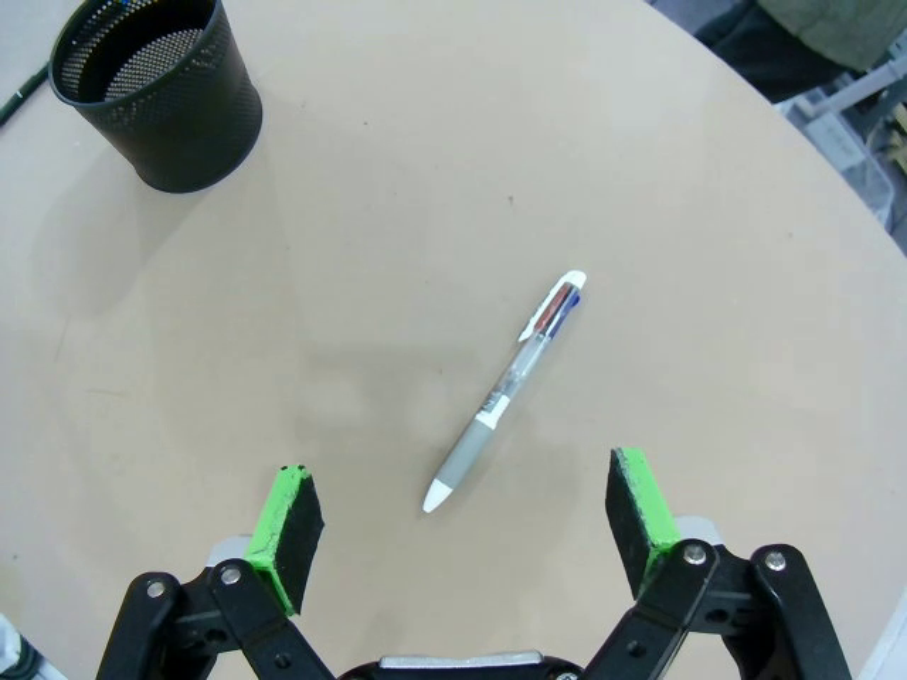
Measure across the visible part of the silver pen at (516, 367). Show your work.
Real span ≈ 14.1 cm
Opposite edges: (425, 510), (579, 270)
Apparent span = sqrt((579 - 425)^2 + (510 - 270)^2) = 285 px
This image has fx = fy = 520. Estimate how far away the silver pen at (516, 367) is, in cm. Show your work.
Depth = focal length * real span / apparent span = 520 * 14.1 / 285 = 25.7 cm
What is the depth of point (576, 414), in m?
0.26
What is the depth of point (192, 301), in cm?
23.4
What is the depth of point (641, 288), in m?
0.27
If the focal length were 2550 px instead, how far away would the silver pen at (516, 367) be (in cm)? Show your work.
Depth = focal length * real span / apparent span = 2550 * 14.1 / 285 = 126.2 cm
